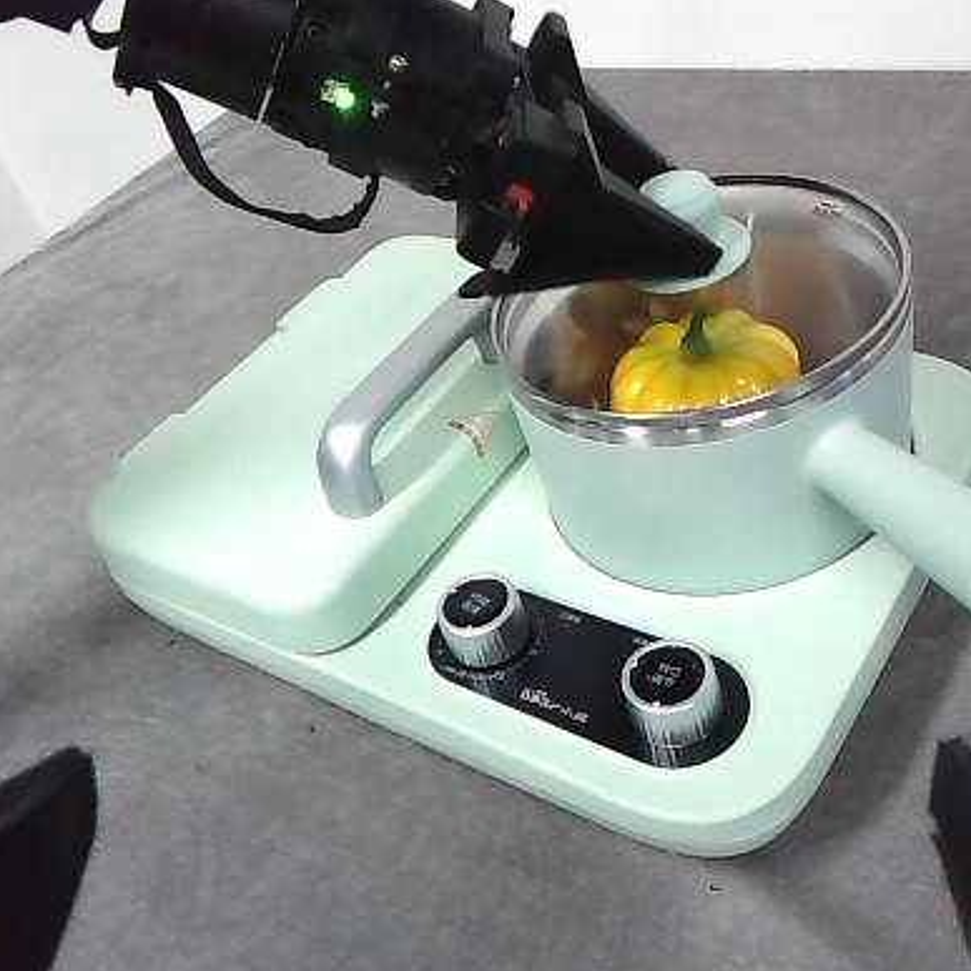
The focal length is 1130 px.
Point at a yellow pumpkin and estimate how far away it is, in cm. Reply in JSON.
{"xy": [706, 357], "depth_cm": 45.6}
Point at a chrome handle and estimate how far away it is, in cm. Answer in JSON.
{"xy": [460, 319], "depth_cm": 48.9}
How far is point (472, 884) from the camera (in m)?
0.435
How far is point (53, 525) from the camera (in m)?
0.678
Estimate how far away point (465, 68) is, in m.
0.359
